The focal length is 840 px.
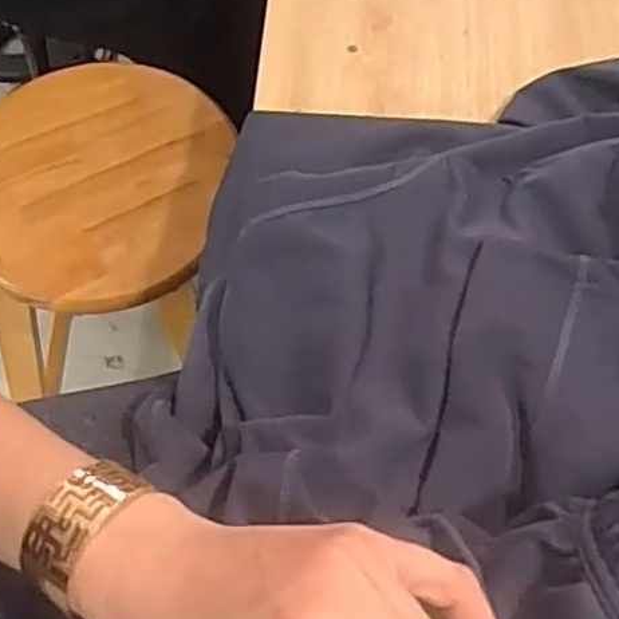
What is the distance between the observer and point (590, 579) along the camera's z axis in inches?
14.50

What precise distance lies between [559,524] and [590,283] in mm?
164

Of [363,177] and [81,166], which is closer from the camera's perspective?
[363,177]

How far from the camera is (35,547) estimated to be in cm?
29.3

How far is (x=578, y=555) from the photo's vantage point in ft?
1.240

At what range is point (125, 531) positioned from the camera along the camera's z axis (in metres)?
0.289

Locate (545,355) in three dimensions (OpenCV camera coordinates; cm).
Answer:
(12.9, 2.3, 49.3)

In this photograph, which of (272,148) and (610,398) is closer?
(610,398)

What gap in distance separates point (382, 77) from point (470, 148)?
0.340 feet

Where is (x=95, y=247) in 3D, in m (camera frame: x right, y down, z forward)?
(-0.192, -0.056, 0.739)

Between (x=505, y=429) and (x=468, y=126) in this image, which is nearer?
(x=505, y=429)

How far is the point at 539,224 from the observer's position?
21.72 inches

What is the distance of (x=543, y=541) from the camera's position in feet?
1.284

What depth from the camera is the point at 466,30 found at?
664 millimetres

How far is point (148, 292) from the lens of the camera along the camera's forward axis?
730 millimetres

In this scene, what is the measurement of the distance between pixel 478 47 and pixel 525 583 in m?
0.419

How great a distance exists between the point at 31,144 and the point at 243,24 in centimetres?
26.7

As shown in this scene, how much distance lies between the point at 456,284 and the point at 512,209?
2.95 inches

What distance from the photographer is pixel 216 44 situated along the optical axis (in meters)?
0.920

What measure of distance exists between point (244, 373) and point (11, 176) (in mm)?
410

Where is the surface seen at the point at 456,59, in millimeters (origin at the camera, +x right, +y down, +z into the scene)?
(112, -192, 648)

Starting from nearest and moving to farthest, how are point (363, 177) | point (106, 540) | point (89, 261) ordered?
point (106, 540) < point (363, 177) < point (89, 261)

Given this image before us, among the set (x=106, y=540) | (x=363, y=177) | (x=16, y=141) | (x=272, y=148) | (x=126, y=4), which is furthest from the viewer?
(x=126, y=4)
